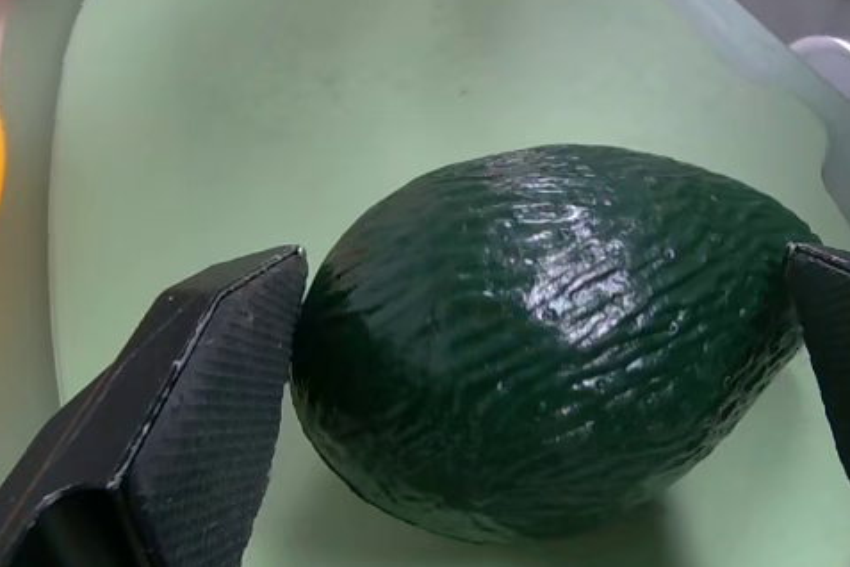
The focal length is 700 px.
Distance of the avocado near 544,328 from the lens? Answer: 8.3cm
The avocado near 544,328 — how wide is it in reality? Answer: 6.6cm
